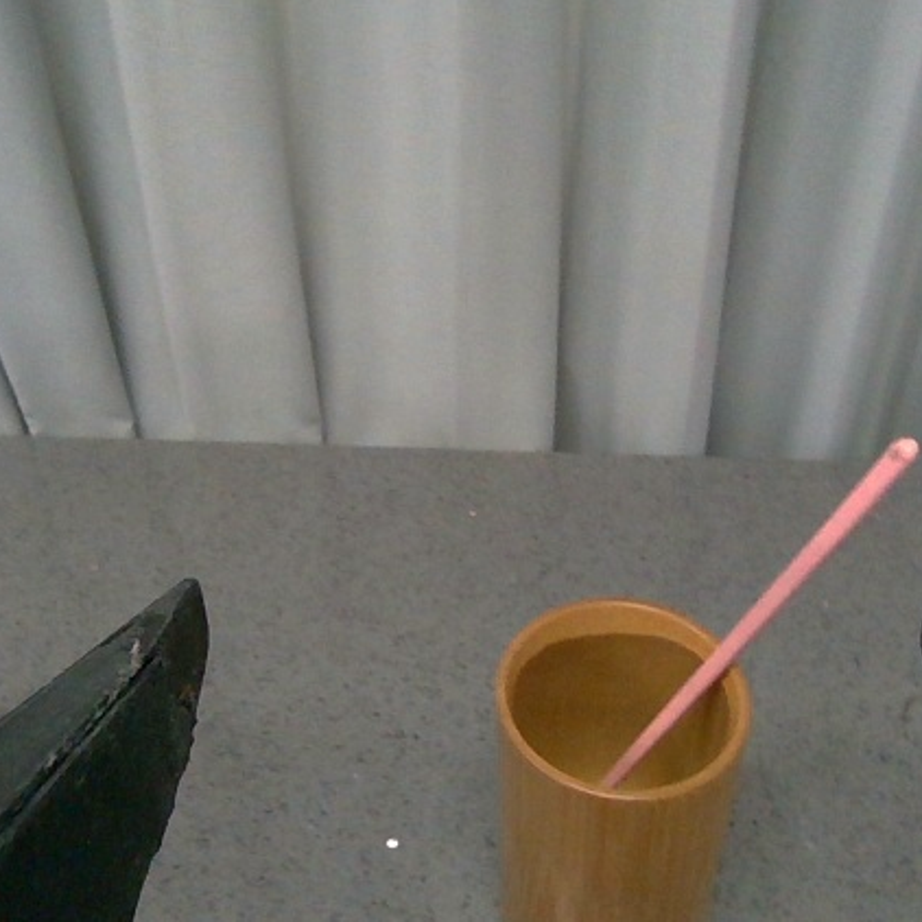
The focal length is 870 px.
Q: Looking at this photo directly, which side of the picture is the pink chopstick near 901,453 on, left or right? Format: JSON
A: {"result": "right"}
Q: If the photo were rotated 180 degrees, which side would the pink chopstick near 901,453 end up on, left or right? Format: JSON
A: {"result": "left"}
